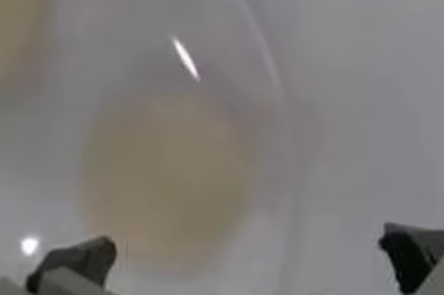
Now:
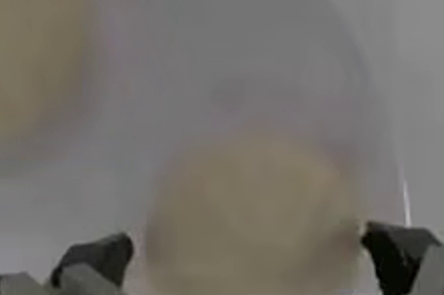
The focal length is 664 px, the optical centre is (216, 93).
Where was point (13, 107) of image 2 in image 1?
out of view
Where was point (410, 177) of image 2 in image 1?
[300, 144]
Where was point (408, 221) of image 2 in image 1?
[296, 179]
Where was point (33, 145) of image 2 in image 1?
out of view
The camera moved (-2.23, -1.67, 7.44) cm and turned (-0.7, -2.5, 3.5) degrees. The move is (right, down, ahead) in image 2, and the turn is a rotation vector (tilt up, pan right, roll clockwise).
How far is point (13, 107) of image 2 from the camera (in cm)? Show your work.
Match in image 1: out of view, so can't triangulate
Depth by eye ~ 22.5 cm
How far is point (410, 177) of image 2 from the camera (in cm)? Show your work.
Match in image 1: (300, 144)
Lens distortion: small
With the camera's turn undone = (300, 144) rotated by (0.7, 2.5, -3.5) degrees = (332, 130)
Parallax in x = 332 - 410 = -78 px
Pixels from centre = 332 - 216 = 116 px
Depth = (focal length * move right - pixels from centre * move ahead) / parallax = (664 * (-2.23) - 116 * 7.44) / (-78) = (-1480.72 - 863.04) / (-78) = -2343.76 / (-78) = 30.0 cm
